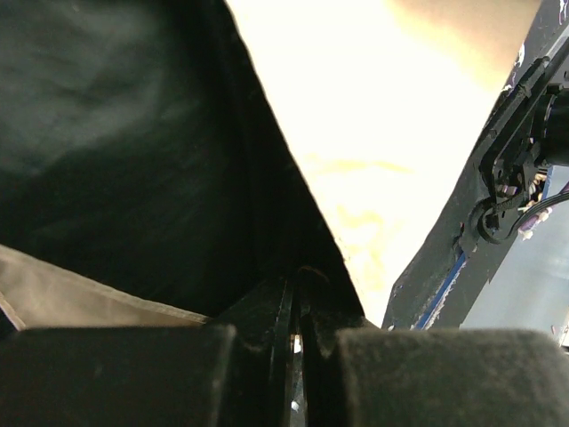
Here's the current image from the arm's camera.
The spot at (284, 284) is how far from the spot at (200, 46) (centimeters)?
7.2cm
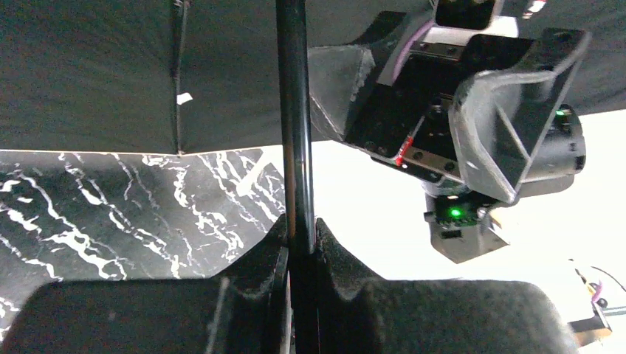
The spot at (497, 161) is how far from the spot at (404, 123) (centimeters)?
6.2cm
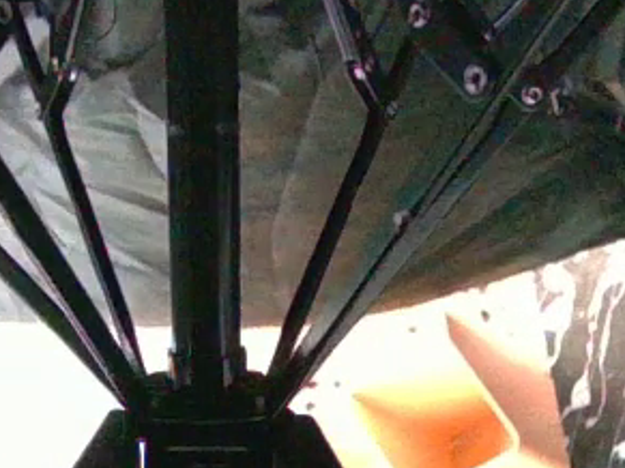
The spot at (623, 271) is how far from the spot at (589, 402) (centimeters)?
8.0cm
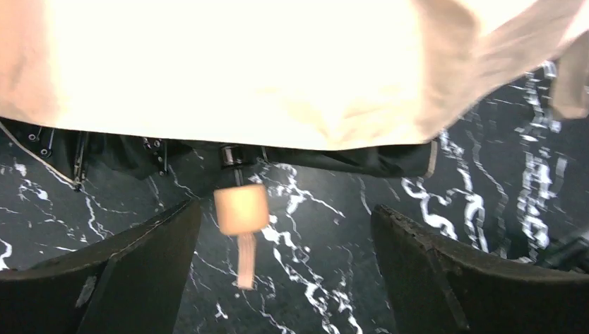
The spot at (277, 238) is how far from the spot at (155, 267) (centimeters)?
16.7cm
